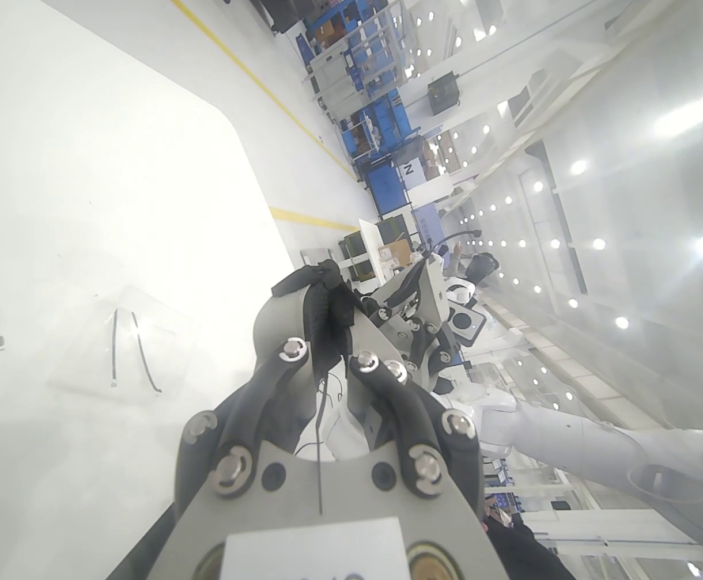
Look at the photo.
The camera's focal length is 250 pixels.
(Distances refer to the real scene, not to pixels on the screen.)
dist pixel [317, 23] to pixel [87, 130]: 596.6 centimetres.
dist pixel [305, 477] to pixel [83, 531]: 29.7 centimetres.
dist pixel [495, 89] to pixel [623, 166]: 233.9 centimetres.
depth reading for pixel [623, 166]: 388.5 centimetres.
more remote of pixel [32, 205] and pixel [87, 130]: Pixel [87, 130].
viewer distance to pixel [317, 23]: 440.5 centimetres.
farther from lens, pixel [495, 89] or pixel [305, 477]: Pixel [495, 89].
